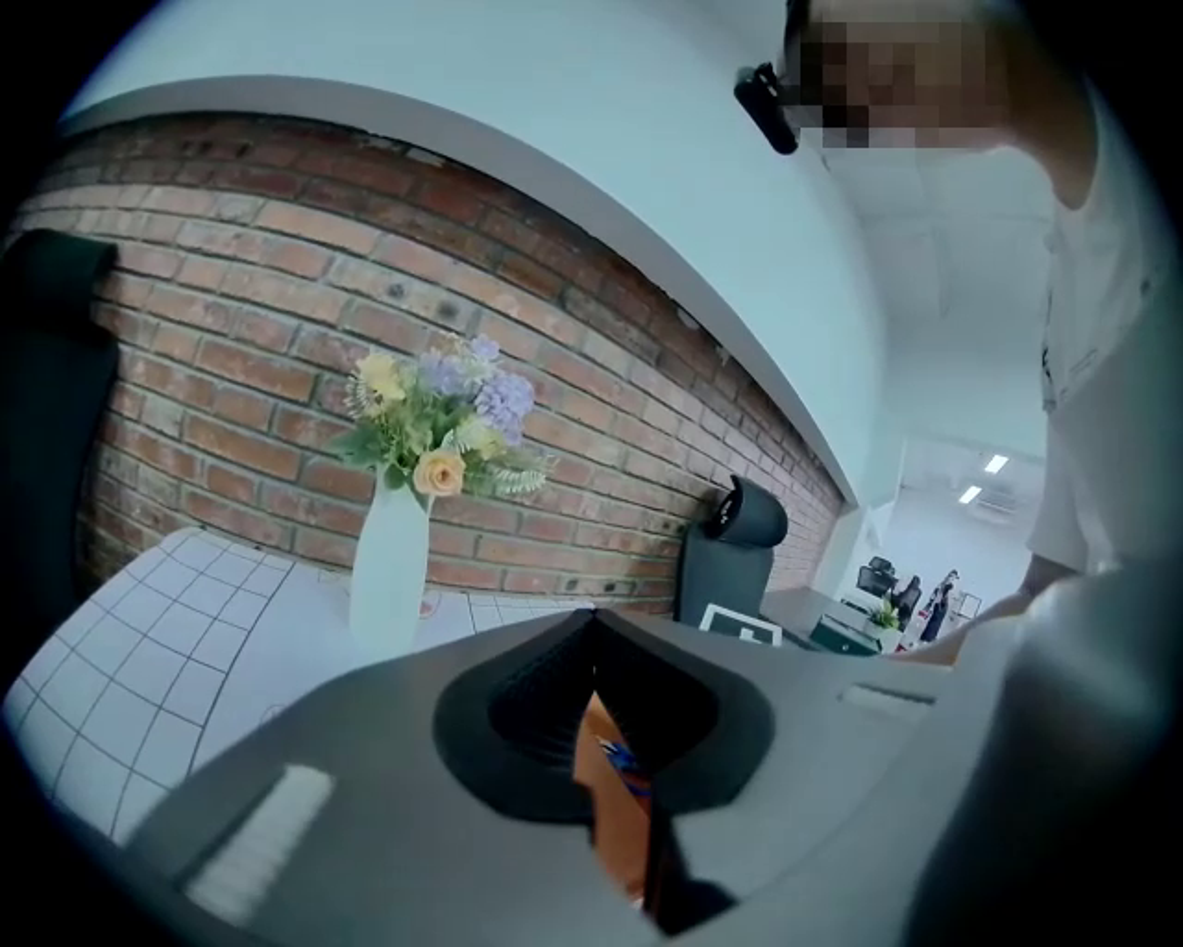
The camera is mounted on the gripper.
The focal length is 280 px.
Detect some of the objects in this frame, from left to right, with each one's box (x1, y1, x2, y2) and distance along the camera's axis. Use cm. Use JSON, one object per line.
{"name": "artificial flower bouquet", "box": [329, 337, 549, 509], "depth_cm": 23.8}
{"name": "white vase", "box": [349, 472, 431, 657], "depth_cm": 26.4}
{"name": "black office chair", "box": [675, 475, 787, 627], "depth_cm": 66.2}

